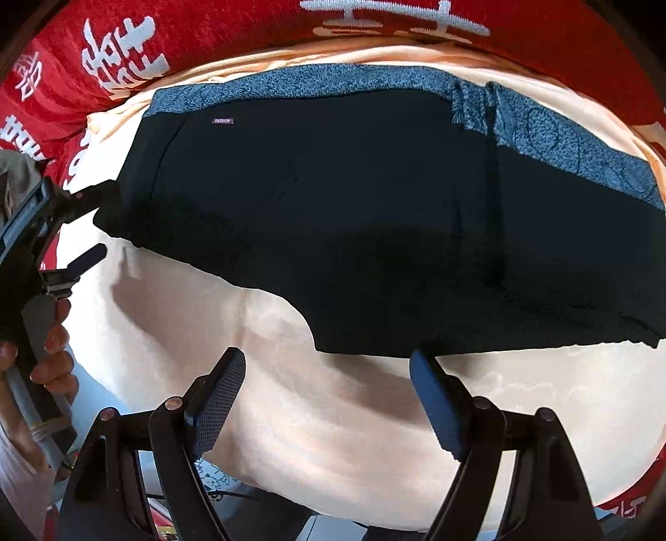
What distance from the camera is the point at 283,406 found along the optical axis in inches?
6.48

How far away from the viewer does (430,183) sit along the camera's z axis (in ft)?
0.409

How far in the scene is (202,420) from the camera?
0.068 meters

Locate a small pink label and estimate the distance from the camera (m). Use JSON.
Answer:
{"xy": [222, 121], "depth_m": 0.178}

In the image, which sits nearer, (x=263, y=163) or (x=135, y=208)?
(x=263, y=163)

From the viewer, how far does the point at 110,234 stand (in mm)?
219

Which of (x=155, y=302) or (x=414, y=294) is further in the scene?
(x=155, y=302)

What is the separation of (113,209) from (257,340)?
0.785 feet

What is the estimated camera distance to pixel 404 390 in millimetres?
145

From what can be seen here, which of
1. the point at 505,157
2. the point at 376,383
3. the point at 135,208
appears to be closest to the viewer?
the point at 505,157

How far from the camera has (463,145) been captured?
0.389 feet

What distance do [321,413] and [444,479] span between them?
4.44 inches

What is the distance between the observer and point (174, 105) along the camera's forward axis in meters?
0.196

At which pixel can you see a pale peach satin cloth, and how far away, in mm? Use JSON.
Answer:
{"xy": [354, 420], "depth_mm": 152}

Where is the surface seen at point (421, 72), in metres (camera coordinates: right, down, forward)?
(0.065, -0.144, 0.123)

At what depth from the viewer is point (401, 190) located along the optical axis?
0.129 meters

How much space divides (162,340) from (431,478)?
26.6 cm

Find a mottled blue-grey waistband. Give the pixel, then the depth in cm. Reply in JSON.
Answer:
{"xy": [388, 78], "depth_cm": 13.0}

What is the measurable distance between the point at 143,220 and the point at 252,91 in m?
0.158

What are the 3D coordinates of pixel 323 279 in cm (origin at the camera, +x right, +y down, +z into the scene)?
(-0.2, -0.1, 14.5)
